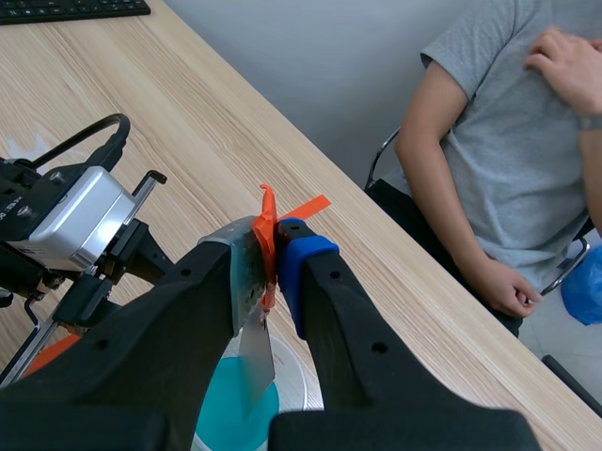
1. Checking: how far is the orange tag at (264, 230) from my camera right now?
118 millimeters
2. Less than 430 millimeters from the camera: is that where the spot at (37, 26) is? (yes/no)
No
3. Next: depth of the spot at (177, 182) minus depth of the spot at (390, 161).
-517 millimeters
